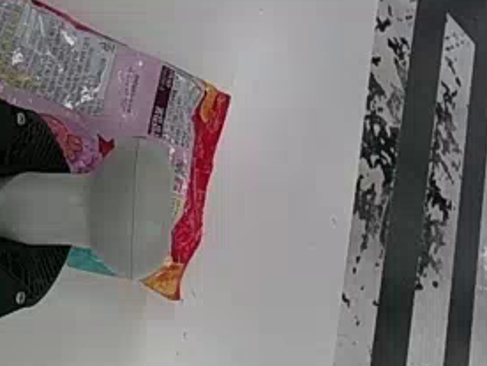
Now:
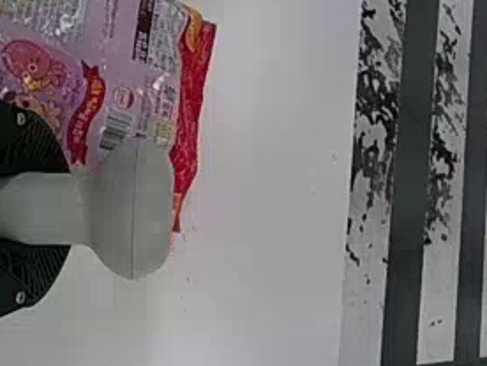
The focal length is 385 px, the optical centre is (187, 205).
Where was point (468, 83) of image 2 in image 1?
[466, 134]
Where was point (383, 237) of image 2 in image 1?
[376, 280]
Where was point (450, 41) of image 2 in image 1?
[451, 92]
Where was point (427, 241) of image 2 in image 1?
[419, 287]
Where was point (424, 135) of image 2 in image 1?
[421, 181]
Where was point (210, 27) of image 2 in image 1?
[225, 98]
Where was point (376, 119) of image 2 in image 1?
[375, 163]
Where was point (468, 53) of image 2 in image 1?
[467, 105]
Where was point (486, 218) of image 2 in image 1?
[477, 267]
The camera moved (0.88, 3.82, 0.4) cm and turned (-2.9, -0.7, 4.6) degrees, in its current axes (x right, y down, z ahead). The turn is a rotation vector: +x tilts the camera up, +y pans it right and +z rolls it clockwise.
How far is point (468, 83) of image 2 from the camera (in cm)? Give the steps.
Match in image 1: (466, 134)
Lens distortion: small
Corrected for the turn = (466, 134) rotated by (2.9, 0.7, -4.6) degrees = (469, 90)
Parallax in y = 90 - 83 = 7 px, too small to triangulate
Depth ≈ 229.9 cm
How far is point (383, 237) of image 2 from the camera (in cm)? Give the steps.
Match in image 1: (376, 280)
Lens distortion: small
Corrected for the turn = (376, 280) rotated by (2.9, 0.7, -4.6) degrees = (385, 245)
Parallax in y = 245 - 237 = 8 px, too small to triangulate
Depth ≈ 179.4 cm
